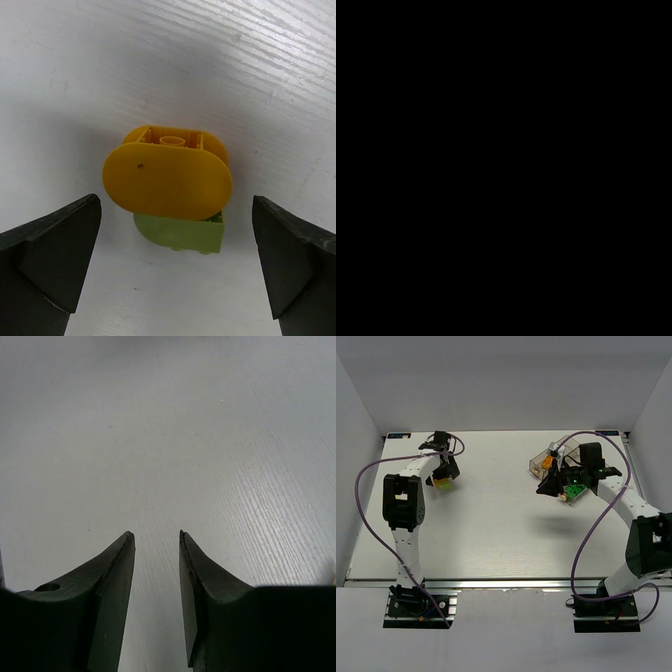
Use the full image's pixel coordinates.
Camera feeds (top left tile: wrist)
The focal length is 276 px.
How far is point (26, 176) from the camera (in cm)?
17.4
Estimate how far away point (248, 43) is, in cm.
13.4
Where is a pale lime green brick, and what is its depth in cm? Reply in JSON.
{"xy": [180, 232], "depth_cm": 14.5}
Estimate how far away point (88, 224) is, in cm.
13.2
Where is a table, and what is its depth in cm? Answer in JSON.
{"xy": [330, 84], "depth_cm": 13.9}
